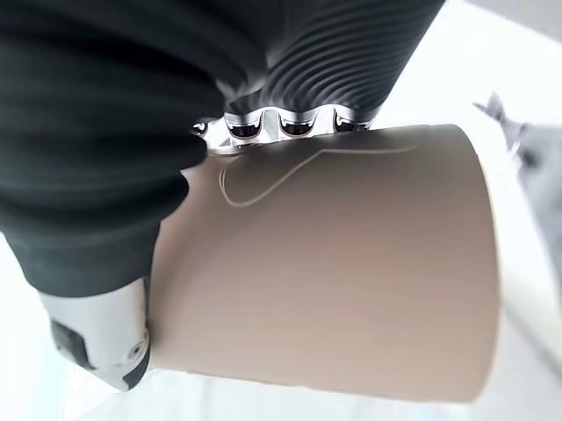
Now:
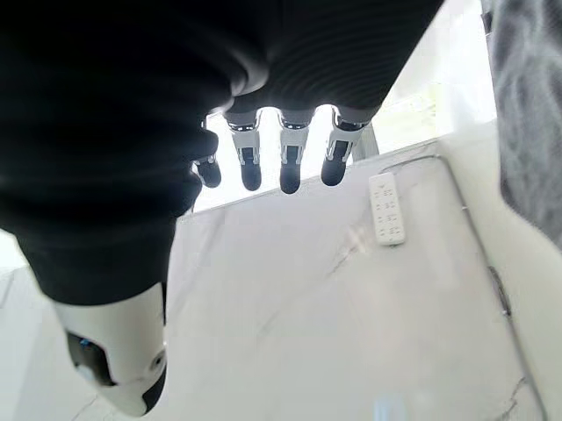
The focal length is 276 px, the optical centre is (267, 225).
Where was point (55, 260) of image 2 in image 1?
on the gripper
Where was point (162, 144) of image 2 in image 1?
on the gripper
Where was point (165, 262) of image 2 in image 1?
on the gripper
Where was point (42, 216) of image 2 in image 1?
on the gripper
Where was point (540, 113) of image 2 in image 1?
out of view
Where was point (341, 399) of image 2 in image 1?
out of view
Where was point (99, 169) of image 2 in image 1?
on the gripper
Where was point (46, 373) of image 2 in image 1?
out of view
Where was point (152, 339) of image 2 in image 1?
on the gripper
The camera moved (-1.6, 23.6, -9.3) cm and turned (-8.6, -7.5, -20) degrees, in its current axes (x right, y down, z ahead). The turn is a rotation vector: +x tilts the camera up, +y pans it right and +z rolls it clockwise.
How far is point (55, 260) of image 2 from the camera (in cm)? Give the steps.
Match in image 1: it moves with the camera, so can't triangulate
Depth by eye ~ 5.0 cm
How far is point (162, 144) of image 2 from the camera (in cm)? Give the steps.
Match in image 1: it moves with the camera, so can't triangulate
Depth by eye ~ 5.5 cm
